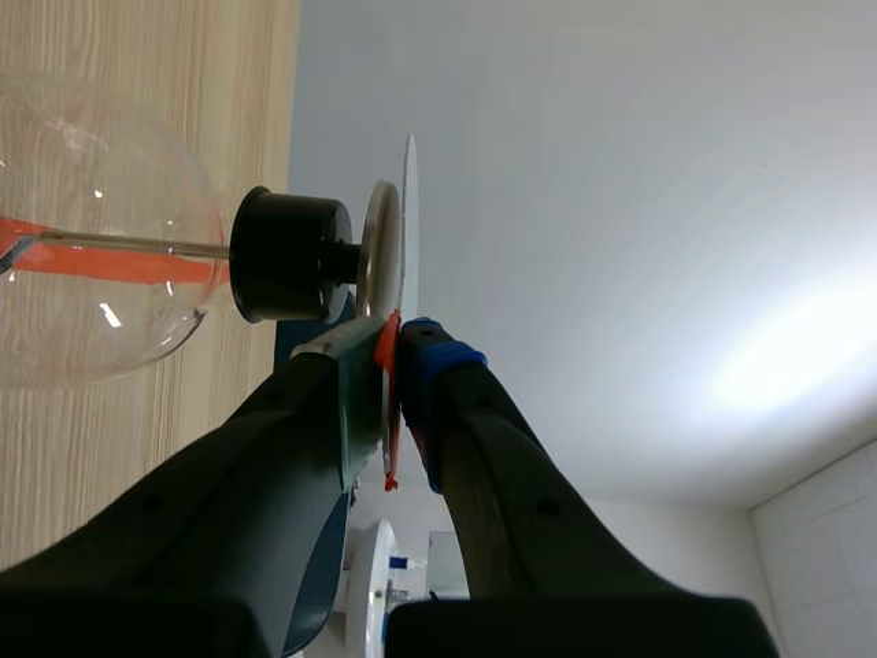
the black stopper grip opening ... 3.3 centimetres
